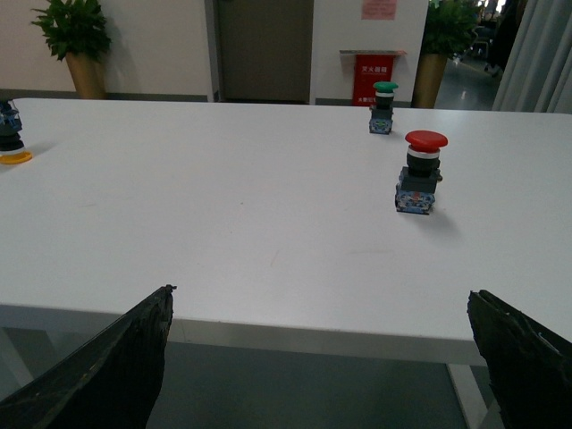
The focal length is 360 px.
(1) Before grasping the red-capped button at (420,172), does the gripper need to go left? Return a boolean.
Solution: false
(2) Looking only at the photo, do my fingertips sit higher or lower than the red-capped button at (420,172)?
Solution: lower
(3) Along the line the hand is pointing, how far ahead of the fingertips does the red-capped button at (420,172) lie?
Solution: 23.4 cm
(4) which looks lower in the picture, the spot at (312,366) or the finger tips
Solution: the spot at (312,366)
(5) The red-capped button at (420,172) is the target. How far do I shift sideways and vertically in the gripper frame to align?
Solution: 11.7 cm right and 5.9 cm down
